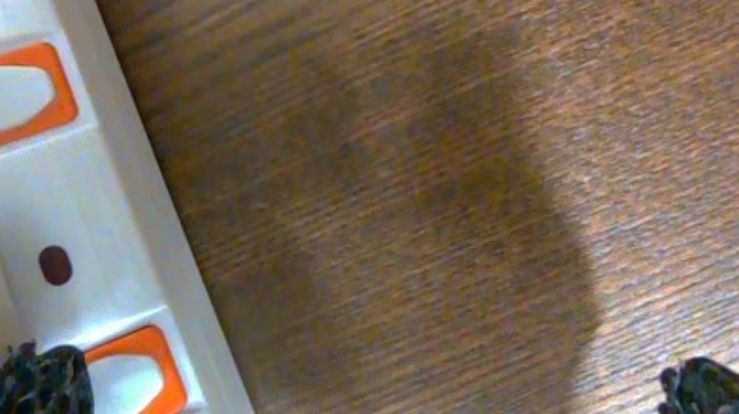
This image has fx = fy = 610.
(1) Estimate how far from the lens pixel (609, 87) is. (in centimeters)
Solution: 11.9 cm
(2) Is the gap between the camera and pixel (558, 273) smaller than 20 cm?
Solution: yes
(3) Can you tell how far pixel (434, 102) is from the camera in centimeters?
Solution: 12.4 cm
